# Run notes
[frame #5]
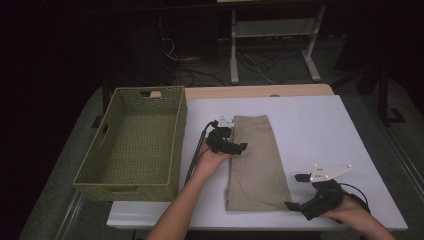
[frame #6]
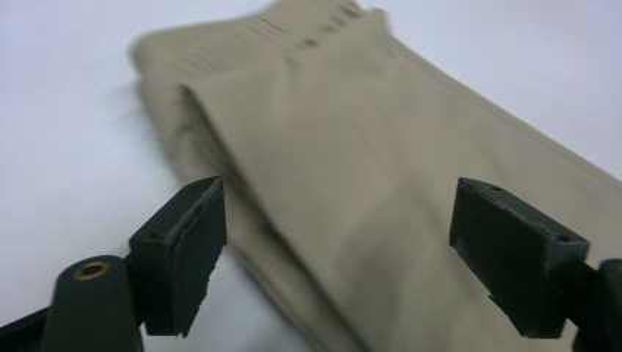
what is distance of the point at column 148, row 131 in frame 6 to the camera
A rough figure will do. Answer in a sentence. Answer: The point at column 148, row 131 in frame 6 has a depth from the camera of 15 cm.
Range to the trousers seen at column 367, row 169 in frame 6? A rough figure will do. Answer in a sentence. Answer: The camera depth at the trousers seen at column 367, row 169 in frame 6 is 15 cm.
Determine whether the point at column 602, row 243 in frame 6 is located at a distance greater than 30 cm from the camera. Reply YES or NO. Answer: NO
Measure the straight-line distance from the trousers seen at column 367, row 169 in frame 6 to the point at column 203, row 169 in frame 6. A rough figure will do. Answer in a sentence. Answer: A straight line from the trousers seen at column 367, row 169 in frame 6 to the point at column 203, row 169 in frame 6 would be 7 cm long.
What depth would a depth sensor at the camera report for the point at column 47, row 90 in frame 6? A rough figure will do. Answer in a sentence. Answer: The point at column 47, row 90 in frame 6 sits 16 cm from the camera.
